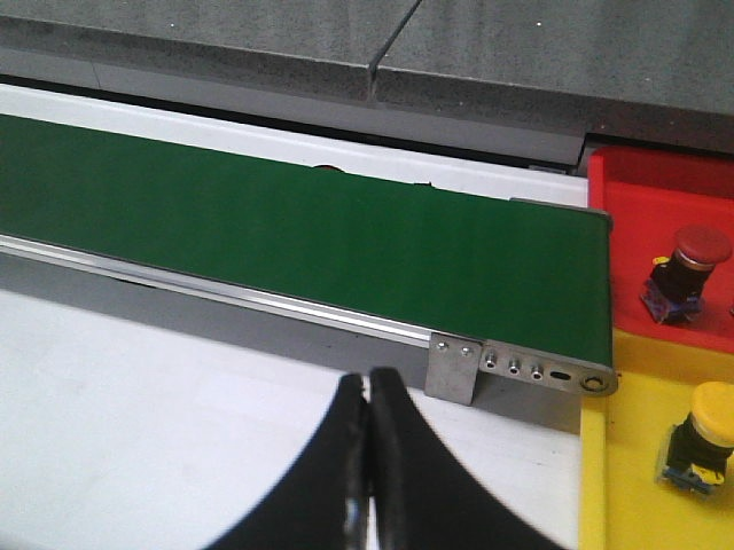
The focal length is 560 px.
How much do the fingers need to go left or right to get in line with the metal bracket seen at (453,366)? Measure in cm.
5.5 to the right
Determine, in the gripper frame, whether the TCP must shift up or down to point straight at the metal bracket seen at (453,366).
down
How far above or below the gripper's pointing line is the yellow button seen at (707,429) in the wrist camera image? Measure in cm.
12.0 down
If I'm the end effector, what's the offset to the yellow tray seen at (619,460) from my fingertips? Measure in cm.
16.0 to the right, then 17.7 down, then 20.2 forward
